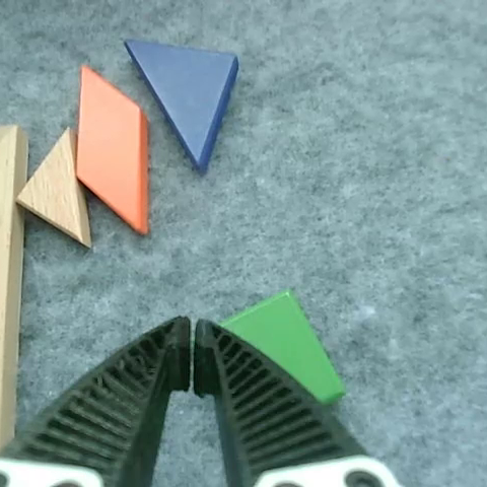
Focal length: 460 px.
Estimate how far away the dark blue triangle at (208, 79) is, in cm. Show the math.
Physical size ≈ 3.3 cm
Edges: (161, 108), (238, 63)
Apparent size = sqrt((238 - 161)^2 + (108 - 63)^2) = 89 px
Distance = focal length * physical size / apparent size = 460 * 3.3 / 89 = 17.1 cm
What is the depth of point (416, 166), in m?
0.16
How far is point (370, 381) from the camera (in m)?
0.14
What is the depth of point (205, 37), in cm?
18.9
